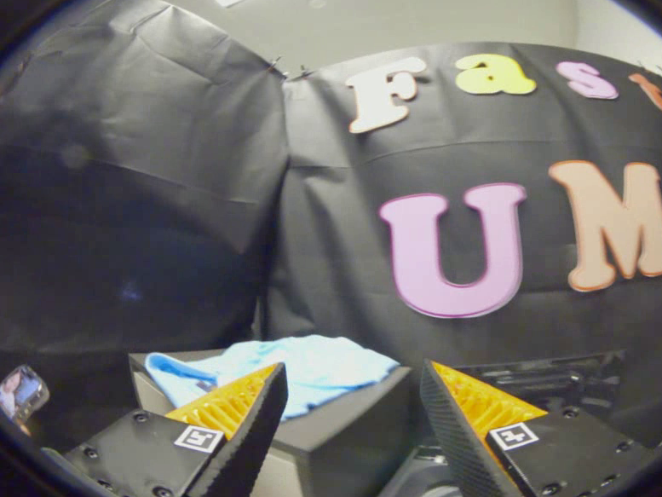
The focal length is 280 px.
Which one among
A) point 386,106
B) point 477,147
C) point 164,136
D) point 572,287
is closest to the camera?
point 572,287

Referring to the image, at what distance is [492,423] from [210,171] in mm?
615

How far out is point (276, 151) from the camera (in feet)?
2.208

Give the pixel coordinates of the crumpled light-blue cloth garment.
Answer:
[312,372]

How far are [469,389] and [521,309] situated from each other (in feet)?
1.486

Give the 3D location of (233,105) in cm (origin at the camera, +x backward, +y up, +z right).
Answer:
(-59.7, 41.8, -25.8)

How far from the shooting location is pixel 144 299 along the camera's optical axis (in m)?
0.415

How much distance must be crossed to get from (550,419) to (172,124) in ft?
2.212

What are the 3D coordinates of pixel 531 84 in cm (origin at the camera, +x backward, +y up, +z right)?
(-46.9, 51.7, 50.9)

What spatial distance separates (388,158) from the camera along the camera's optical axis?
63.5cm

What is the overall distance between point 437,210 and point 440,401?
50.7 centimetres

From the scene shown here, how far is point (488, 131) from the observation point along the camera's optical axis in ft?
1.700

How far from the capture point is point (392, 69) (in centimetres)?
68.4

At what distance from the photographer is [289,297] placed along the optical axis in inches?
25.17

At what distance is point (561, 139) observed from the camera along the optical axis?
1.384 ft

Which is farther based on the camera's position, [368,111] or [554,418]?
[368,111]

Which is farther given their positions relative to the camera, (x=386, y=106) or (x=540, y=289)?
(x=386, y=106)

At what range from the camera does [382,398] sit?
0.283m
